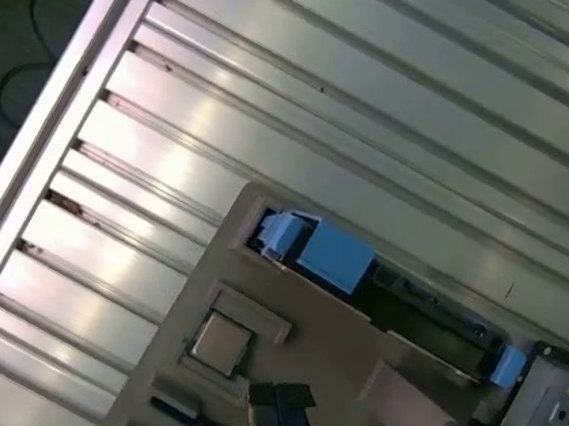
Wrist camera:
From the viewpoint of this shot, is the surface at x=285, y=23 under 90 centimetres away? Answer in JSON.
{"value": true}
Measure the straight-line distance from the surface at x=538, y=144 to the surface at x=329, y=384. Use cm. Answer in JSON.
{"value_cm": 23}
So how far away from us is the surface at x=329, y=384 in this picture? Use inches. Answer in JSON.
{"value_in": 15}
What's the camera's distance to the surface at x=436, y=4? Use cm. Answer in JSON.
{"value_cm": 40}
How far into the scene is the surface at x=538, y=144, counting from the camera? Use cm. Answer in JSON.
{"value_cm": 41}
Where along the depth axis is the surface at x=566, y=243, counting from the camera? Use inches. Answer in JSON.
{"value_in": 16}
